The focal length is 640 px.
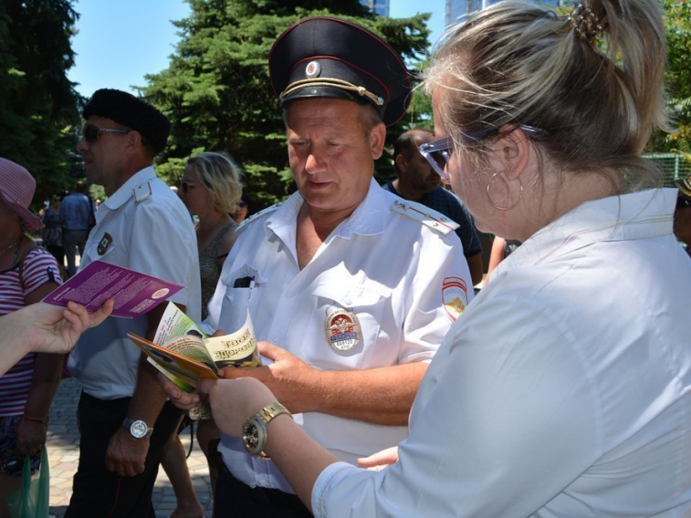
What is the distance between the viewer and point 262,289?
7.10 ft

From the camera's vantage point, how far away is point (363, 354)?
75.5 inches

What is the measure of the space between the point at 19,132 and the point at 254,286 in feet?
49.0

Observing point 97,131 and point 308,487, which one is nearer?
point 308,487

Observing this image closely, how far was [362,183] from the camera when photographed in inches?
86.3

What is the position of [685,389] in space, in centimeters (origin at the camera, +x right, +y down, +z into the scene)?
(53, 21, 100)

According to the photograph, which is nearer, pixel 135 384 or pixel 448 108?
pixel 448 108

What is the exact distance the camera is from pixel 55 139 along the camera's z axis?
63.7 feet

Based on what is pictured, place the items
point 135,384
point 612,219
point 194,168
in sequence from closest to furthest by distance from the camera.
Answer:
point 612,219
point 135,384
point 194,168

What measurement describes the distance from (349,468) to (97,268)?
3.21 feet

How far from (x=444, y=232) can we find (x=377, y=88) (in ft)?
1.87

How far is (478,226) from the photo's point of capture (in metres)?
1.41

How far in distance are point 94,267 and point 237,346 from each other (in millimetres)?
488

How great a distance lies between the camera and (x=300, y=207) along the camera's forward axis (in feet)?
7.87

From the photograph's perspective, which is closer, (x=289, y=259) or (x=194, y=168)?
(x=289, y=259)

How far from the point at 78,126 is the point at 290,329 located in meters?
20.6

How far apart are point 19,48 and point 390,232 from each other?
1935 cm

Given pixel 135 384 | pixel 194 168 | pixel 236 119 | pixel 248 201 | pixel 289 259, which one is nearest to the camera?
pixel 289 259

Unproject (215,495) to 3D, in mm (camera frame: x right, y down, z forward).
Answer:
(-445, 813, 2204)

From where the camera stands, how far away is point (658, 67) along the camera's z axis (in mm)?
1224

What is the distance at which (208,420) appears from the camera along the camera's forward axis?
417cm

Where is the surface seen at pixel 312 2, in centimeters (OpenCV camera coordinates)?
(-102, -796, 1985)

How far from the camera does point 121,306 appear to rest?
2052 millimetres
